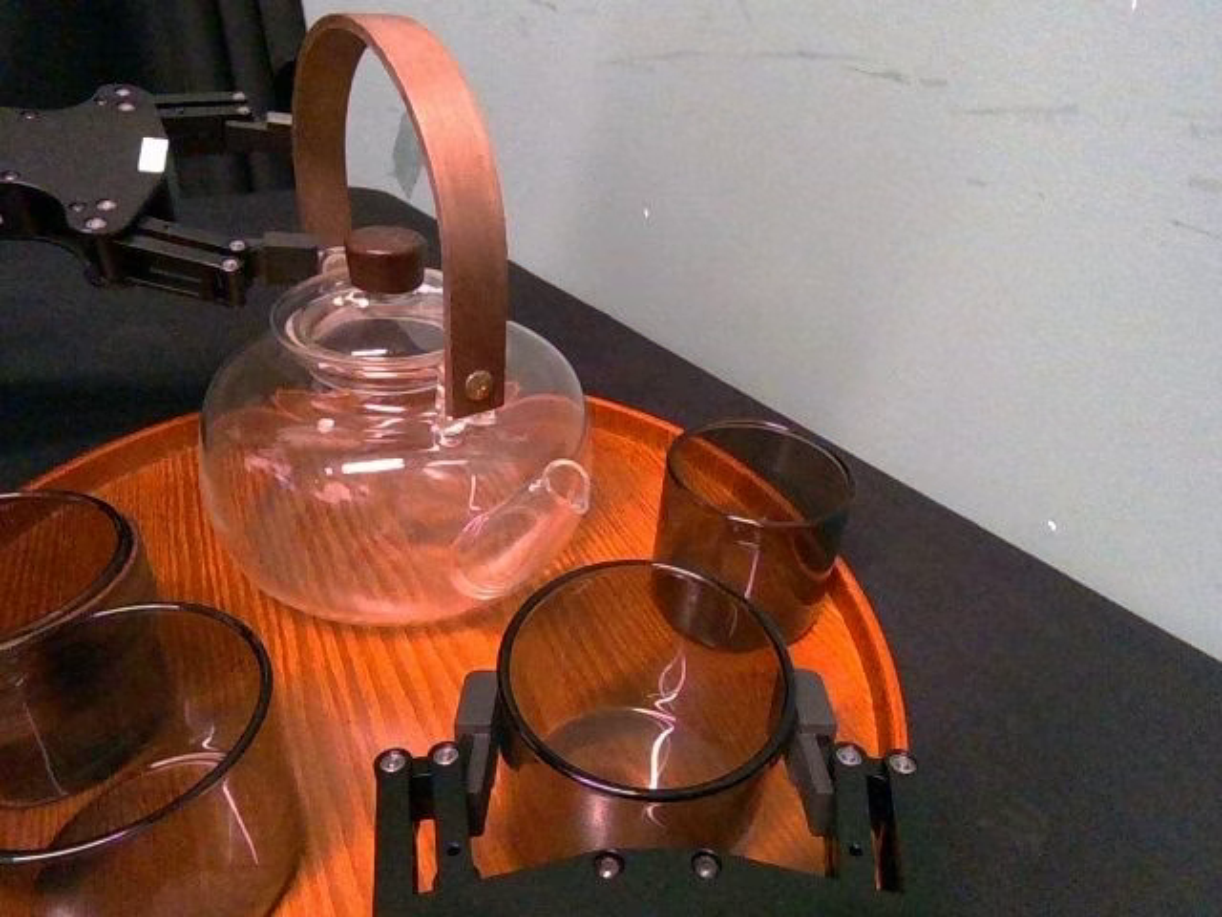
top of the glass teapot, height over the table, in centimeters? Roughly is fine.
It reaches 18 centimeters.
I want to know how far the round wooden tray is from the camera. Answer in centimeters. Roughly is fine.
I'd say 24 centimeters.
